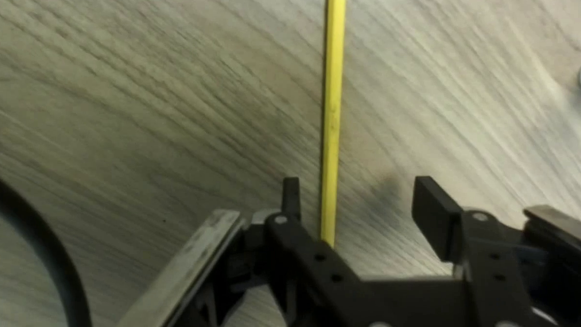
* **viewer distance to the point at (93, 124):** 157 millimetres.
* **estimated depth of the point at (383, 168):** 180 millimetres.
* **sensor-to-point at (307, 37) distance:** 151 millimetres.
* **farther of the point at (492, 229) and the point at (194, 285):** The point at (492, 229).
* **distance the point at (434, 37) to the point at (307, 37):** 57 millimetres.
